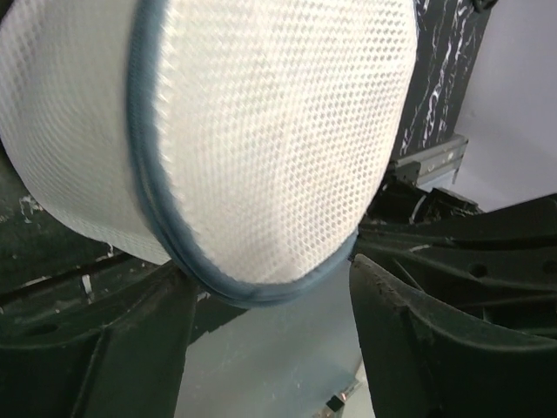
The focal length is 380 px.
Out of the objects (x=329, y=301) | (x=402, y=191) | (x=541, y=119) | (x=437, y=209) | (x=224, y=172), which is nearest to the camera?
(x=224, y=172)

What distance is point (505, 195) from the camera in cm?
67.9

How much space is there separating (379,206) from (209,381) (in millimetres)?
303

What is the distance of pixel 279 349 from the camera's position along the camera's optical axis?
0.50 meters

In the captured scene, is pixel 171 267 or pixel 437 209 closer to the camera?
pixel 171 267

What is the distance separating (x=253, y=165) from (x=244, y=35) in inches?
1.51

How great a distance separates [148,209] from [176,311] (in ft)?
0.11

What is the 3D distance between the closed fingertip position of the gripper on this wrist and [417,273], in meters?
0.11

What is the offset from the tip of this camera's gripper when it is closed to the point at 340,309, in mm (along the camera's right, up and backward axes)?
(102, -142, -453)

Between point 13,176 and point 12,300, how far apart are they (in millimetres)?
81

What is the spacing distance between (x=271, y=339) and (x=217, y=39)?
0.43 meters

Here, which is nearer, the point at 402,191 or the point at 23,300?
the point at 23,300

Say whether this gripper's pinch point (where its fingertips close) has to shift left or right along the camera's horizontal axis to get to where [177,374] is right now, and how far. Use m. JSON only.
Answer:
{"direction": "left", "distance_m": 0.030}

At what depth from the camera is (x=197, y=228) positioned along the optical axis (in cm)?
11.3

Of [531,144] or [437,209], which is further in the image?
[531,144]

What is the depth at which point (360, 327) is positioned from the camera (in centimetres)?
12.9

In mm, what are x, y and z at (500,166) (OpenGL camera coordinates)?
(400, 76, -671)

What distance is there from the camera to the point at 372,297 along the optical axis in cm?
11.2

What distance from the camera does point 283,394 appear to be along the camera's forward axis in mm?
576

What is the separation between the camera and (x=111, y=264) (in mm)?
267

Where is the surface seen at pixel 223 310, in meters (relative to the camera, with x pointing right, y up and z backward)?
(-0.055, -0.102, -0.377)

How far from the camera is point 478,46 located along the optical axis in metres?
0.58

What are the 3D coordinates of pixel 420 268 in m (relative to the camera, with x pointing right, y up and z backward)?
(0.081, -0.034, -0.212)

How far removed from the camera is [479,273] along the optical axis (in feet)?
0.66

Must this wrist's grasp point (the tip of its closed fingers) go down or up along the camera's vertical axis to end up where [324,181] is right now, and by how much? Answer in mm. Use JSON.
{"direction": "up", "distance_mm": 30}

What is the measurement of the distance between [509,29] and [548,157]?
21.5cm

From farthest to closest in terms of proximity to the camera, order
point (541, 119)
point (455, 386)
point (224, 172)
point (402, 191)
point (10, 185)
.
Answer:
point (541, 119), point (402, 191), point (10, 185), point (224, 172), point (455, 386)
